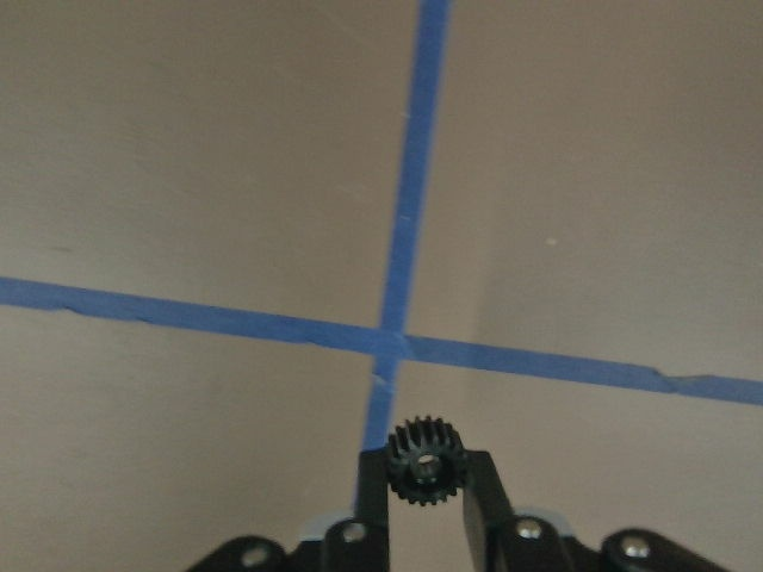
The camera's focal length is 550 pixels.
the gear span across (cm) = 2.0
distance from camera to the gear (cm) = 14.0
